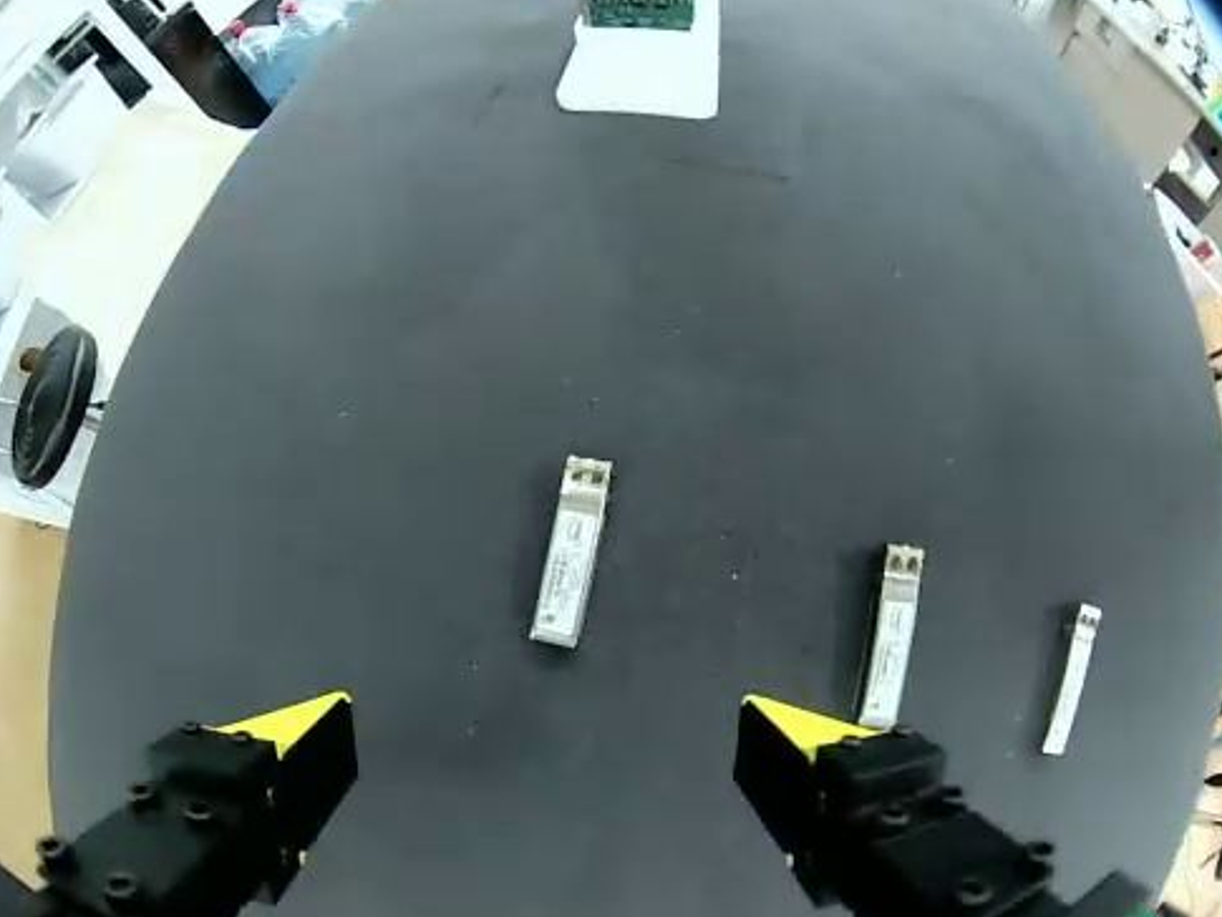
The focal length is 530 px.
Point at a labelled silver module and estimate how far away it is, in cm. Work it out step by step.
Position in the image: (583, 492)
Edge pixels: (553, 644), (592, 459)
Apparent span = √((592 - 553)² + (644 - 459)²) = 189 px
Real span ≈ 5.7 cm
Depth = focal length × real span / apparent span = 530 × 5.7 / 189 = 16.0 cm
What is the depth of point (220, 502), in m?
0.193
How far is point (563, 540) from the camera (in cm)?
15.9
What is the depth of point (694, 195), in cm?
18.6
